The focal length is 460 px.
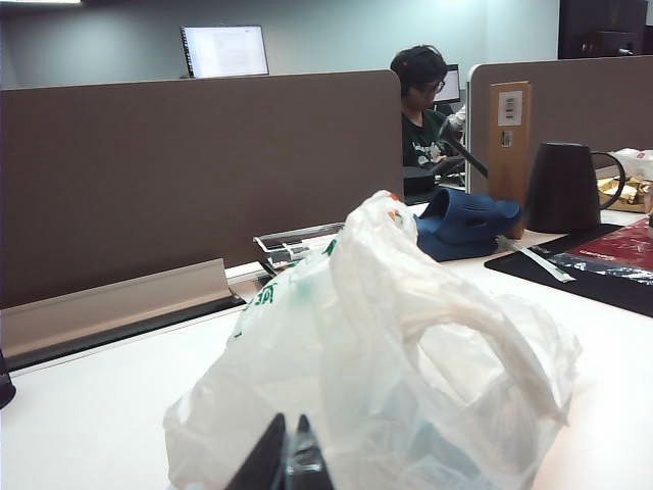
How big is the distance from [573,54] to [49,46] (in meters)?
4.275

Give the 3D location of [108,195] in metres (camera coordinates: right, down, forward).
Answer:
(-0.342, -0.077, 0.702)

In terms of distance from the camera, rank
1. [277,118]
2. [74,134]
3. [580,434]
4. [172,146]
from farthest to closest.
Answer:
1. [277,118]
2. [172,146]
3. [74,134]
4. [580,434]

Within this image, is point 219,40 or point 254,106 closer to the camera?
point 254,106

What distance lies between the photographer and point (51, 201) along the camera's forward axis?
2.187 feet

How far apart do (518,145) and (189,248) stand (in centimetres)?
62.7

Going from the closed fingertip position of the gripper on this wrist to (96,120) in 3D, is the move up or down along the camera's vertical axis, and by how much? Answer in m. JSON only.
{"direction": "up", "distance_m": 0.219}

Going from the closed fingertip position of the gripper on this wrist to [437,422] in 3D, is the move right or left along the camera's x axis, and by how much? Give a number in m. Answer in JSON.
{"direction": "right", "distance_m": 0.066}

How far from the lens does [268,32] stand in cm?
464.5

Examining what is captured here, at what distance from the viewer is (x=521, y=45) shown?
4738mm

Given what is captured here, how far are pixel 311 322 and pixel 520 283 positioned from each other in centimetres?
49.9

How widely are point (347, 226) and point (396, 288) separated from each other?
63 millimetres

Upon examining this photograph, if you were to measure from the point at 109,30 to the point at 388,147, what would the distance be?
13.886 feet

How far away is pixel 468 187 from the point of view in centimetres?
112.8

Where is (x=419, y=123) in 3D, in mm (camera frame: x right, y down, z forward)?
(427, -623, 2344)

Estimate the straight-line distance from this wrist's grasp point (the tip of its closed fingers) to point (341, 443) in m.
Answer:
0.219

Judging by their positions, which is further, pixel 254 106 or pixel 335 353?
pixel 254 106

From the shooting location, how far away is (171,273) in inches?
29.39

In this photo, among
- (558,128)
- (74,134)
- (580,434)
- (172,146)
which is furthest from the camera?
(558,128)

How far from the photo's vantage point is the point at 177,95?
2.364 feet

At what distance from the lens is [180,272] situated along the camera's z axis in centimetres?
75.2

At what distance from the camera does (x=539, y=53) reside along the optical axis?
15.060 feet

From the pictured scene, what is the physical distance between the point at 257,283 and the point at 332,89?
0.379 m

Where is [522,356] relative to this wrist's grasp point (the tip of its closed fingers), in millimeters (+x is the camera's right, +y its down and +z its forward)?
(93, 11, 113)

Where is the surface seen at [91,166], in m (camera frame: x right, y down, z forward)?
(-0.357, -0.116, 0.683)

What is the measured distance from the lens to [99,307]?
0.700 meters

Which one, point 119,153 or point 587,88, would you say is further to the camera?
point 587,88
